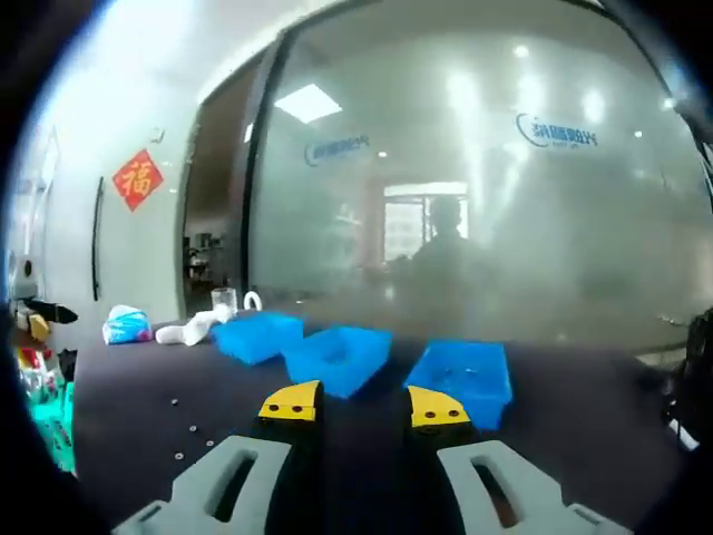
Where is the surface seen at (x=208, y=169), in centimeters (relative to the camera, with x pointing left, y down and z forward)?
(99.5, -65.2, 111.5)

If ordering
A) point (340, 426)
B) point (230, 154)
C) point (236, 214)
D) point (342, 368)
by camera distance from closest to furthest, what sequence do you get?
point (340, 426), point (342, 368), point (236, 214), point (230, 154)

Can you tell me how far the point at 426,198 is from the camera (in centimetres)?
54.0

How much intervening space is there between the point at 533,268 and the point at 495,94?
1.532ft

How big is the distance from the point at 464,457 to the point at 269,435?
0.06m

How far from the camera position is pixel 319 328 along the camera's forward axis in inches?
23.90

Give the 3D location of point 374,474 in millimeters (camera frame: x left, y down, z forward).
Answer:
(-5, 173, 151)

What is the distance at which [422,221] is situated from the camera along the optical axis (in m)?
0.55

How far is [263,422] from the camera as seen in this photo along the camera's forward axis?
6.8cm

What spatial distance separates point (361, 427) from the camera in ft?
0.73

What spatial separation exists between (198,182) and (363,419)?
166.2cm

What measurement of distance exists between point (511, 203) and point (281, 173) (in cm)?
73.1

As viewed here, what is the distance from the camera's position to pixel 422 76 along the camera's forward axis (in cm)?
49.8

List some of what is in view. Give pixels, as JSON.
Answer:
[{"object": "bins", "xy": [259, 334]}]

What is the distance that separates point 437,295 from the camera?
55.1cm

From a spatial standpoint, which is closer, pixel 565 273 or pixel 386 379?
pixel 386 379

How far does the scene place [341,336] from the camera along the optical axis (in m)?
0.44
